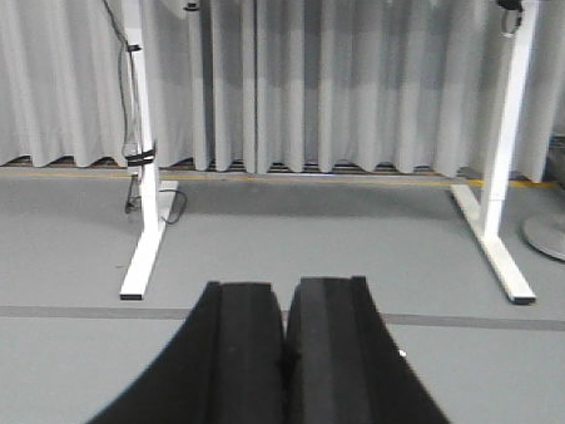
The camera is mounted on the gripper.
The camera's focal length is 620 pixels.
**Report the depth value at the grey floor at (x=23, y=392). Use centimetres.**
137

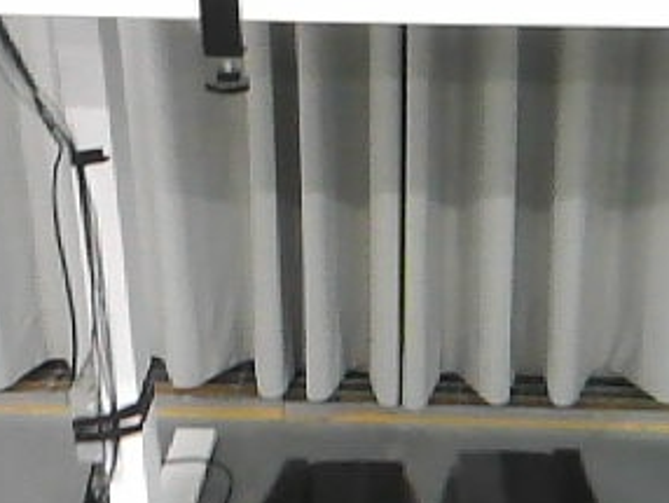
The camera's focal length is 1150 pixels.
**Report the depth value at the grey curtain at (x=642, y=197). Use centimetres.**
171

